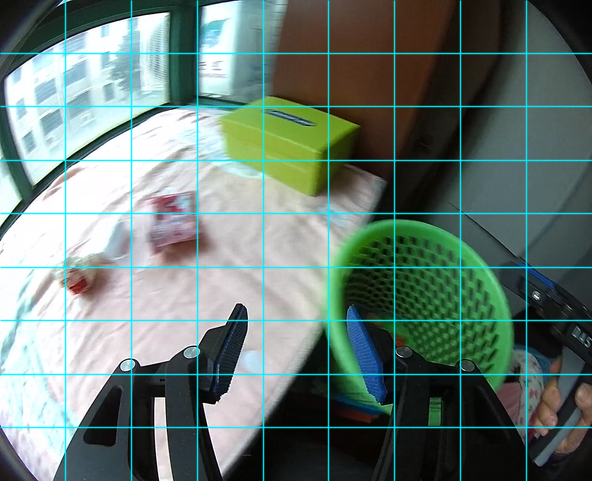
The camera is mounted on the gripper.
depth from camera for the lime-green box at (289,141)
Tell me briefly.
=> It's about 301 millimeters away.
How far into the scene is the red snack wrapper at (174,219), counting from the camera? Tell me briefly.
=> That's 274 millimeters.
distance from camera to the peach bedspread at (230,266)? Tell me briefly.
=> About 263 millimeters from the camera.
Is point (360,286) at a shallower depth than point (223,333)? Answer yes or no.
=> No
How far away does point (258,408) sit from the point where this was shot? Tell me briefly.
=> The camera is 173 millimeters from point (258,408).
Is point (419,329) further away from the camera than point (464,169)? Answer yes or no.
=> No
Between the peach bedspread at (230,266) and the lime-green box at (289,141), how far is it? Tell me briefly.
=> Approximately 194 millimeters.
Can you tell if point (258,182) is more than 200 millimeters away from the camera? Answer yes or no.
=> Yes
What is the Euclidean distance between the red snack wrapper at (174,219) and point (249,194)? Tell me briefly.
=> roughly 124 millimeters
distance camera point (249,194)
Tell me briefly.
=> Approximately 344 millimeters.
